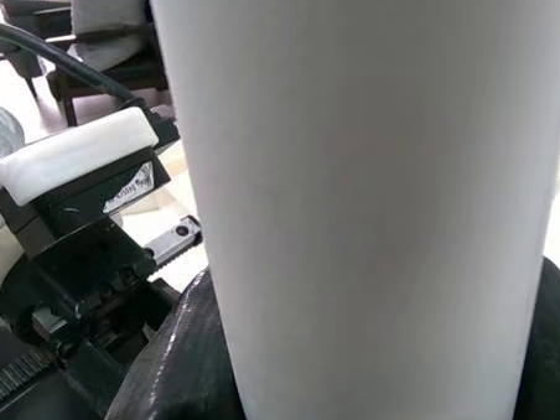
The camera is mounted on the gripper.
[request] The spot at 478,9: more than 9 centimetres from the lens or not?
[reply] no
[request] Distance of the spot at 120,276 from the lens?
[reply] about 19.3 centimetres
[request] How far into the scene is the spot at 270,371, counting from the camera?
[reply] about 5.5 centimetres
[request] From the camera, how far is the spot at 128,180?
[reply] about 16.2 centimetres
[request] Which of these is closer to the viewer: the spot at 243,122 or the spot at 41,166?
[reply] the spot at 243,122
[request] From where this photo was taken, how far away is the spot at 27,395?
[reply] about 19.1 centimetres
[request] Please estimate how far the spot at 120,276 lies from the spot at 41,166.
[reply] about 6.0 centimetres
